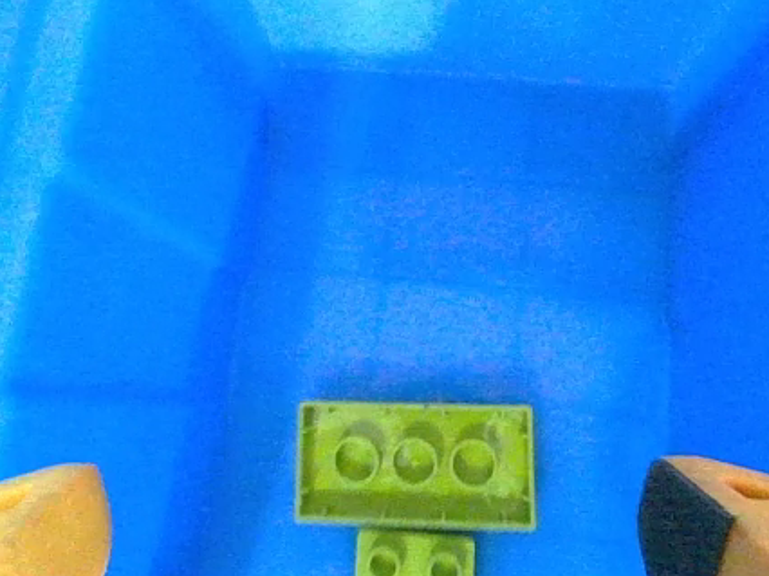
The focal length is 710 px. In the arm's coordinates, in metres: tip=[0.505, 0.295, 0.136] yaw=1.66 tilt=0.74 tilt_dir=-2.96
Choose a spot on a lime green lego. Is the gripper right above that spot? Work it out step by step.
Lime green lego: at (378, 464)
Where the gripper would land: (405, 468)
Error right in the picture: about -0.007 m
Error up in the picture: about 0.001 m
Picture right, in the arm's axes = (cos(yaw), sin(yaw)) = (cos(1.66), sin(1.66)) = (-0.089, 0.996)
Picture up, in the arm's axes = (-sin(yaw), cos(yaw)) = (-0.996, -0.089)
Move = error right * picture right + error up * picture up = -0.007 * (-0.089, 0.996) + 0.001 * (-0.996, -0.089) = (0.000, -0.007) m
New position = tip + move = (0.505, 0.295) + (0.000, -0.007) = (0.505, 0.288) m
Distance to move = sqrt(0.000^2 + (-0.007)^2) = 0.007 m
Lined up (within 0.02 m)? 0.007 < 0.02, so yes
